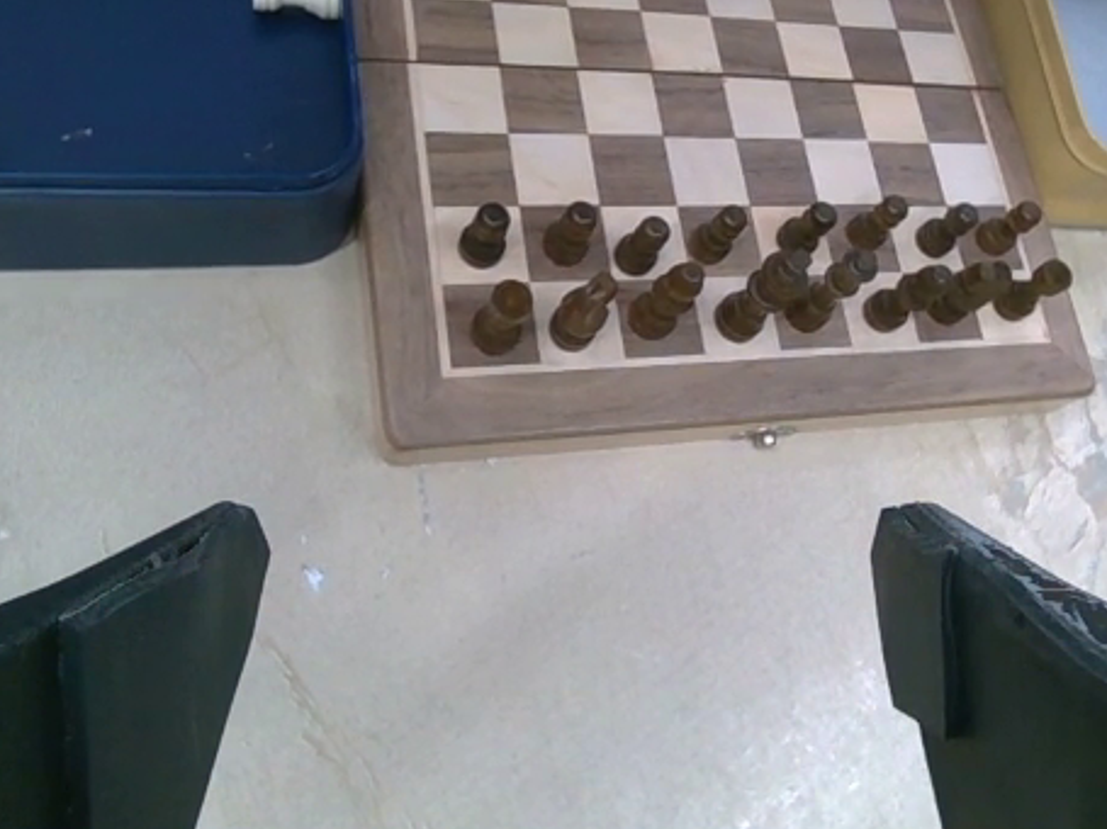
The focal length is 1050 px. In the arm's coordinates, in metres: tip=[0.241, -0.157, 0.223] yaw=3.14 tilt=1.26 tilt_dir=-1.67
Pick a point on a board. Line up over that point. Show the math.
Board: at (602, 71)
Spot straight below the gripper: (410, 684)
Gap right in the image ~ 0.051 m
Gap up in the image ~ 0.226 m
Image right, in the arm's axes = (cos(yaw), sin(yaw)) = (cos(3.14), sin(3.14)) = (-1.000, 0.002)
Image up, in the arm's axes = (-sin(yaw), cos(yaw)) = (-0.002, -1.000)
Move = gap right * image right + gap up * image up = 0.051 * (-1.000, 0.002) + 0.226 * (-0.002, -1.000) = (-0.051, -0.226) m
Target = tip + move = (0.241, -0.157) + (-0.051, -0.226) = (0.190, -0.383) m
Distance to move = sqrt((-0.051)**2 + (-0.226)**2) = 0.232 m
Already lined up (within 0.02 m)? 0.232 >= 0.02, so no
